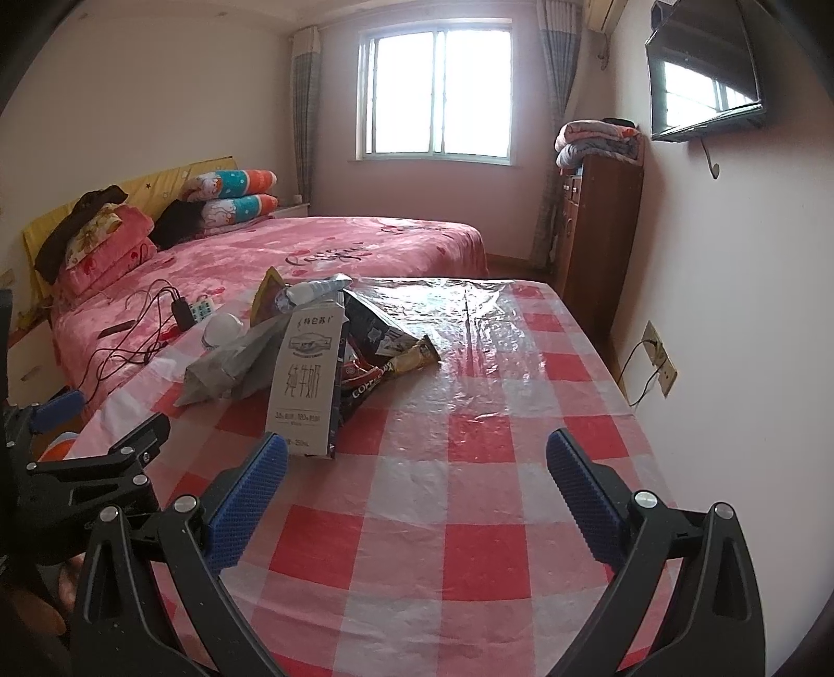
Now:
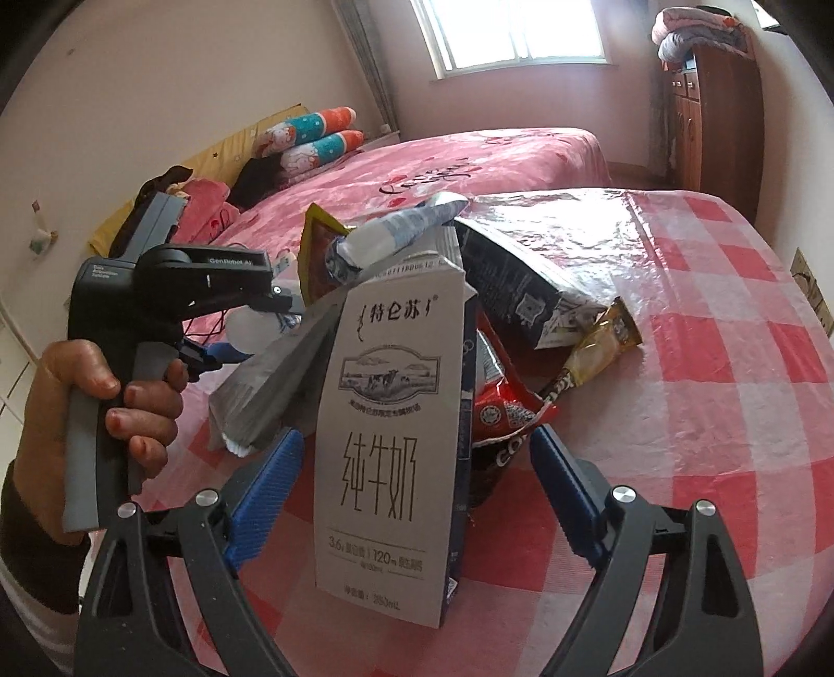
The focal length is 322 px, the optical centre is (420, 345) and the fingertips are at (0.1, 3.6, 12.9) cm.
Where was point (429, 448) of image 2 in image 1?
[325, 370]
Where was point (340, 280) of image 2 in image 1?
[281, 310]
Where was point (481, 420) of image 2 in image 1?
[345, 372]
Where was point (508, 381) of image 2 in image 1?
[360, 357]
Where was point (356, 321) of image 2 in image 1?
[297, 324]
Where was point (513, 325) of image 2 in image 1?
[365, 342]
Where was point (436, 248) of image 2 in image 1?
[333, 299]
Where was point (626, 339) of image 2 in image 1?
[428, 355]
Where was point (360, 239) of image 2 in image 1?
[297, 291]
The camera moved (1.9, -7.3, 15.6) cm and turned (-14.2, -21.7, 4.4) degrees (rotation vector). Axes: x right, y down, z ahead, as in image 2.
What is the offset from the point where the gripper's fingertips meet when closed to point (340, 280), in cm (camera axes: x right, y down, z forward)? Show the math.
Match in image 1: (281, 310)
Lens distortion: too large to triangulate
Depth by eye ≈ 15.8 cm
Right of the camera ≈ -4.1 cm
Down from the camera ≈ -3.3 cm
Offset = (right, down, depth) - fingertips = (-4.1, -3.3, 15.8) - (0.1, 3.6, 12.9) = (-4.2, -6.9, 2.9) cm
Between the fingers? no
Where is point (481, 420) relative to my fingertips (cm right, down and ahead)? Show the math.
Match in image 1: (345, 372)
Lens distortion: small
Corrected for the turn = (345, 372) rotated by (14.2, 21.7, -4.4) degrees = (468, 292)
Shift in y = 292 - 420 = -128 px
Pixels from centre = 292 - 345 = -53 px
Depth = (focal length * move down - pixels from centre * move ahead) / shift = (322 * (-7.3) - (-53) * 15.6) / (-128) = (-2350.6 - (-826.8)) / (-128) = -1523.8 / (-128) = 11.9 cm
Right of the camera = (x - centre x) * depth / focal length = (481 - 420) * 11.9 / 322 = 2.3 cm
Down from the camera = (y - centre y) * depth / focal length = (420 - 345) * 11.9 / 322 = 2.8 cm
Offset = (right, down, depth) - fingertips = (2.3, 2.8, 11.9) - (0.1, 3.6, 12.9) = (2.2, -0.8, -1.0) cm
Between the fingers? maybe
